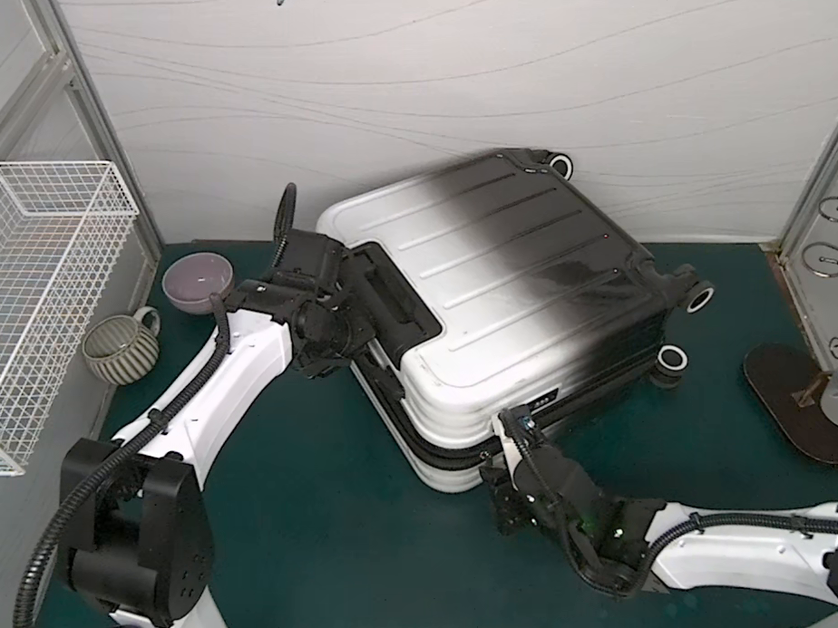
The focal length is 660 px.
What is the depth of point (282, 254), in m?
0.71
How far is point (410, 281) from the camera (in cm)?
86.0
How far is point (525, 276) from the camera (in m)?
0.89
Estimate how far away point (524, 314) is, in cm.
83.1
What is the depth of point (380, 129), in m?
1.09
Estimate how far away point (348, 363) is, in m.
0.80
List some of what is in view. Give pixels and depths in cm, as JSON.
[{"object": "metal scroll glass stand", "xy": [780, 381], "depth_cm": 106.7}]
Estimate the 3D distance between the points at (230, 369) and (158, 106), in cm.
67.1
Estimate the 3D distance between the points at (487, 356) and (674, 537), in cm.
29.7
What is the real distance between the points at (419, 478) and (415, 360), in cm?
22.3
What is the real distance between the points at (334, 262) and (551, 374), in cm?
29.3
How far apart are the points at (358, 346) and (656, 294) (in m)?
0.39
